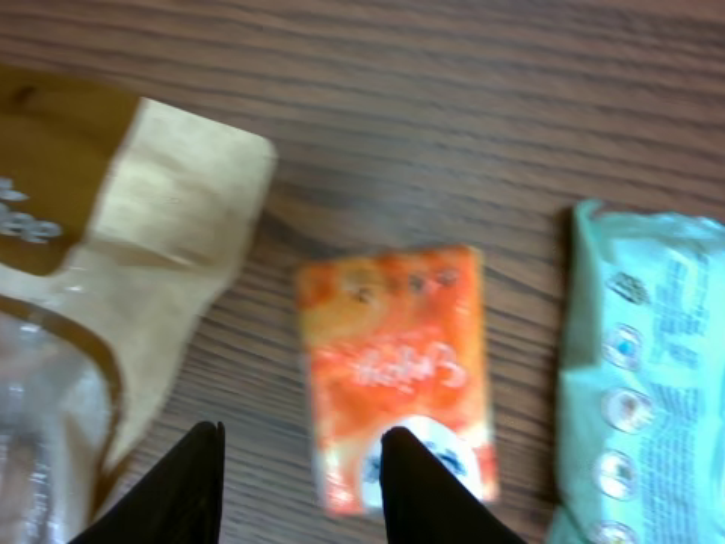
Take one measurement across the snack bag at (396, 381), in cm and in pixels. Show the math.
Actual size ≈ 5.0 cm
Endpoints: (310, 390), (486, 372)
Apparent size = √((486 - 310)² + (390 - 372)²) = 177 px
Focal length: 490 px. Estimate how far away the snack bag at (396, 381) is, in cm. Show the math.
Distance from the camera = focal length × actual size / apparent size = 490 × 5.0 / 177 = 13.8 cm
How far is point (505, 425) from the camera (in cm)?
16.5
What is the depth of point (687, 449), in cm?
14.2
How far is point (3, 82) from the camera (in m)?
0.153
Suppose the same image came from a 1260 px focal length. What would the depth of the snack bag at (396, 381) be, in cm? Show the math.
Distance from the camera = focal length × actual size / apparent size = 1260 × 5.0 / 177 = 35.6 cm
